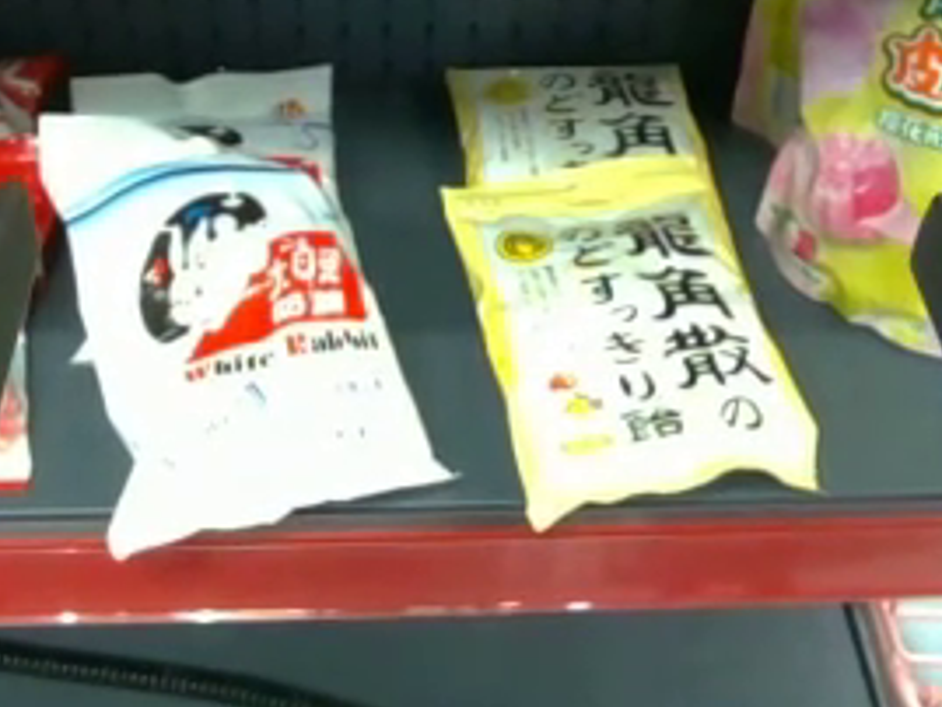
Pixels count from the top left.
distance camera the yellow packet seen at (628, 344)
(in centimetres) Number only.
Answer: 48.1
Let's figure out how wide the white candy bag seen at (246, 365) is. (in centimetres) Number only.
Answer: 11.2
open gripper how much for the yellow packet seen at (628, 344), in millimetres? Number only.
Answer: 116
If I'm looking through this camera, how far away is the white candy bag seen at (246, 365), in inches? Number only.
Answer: 17.5
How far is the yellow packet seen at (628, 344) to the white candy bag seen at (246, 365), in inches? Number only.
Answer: 6.2
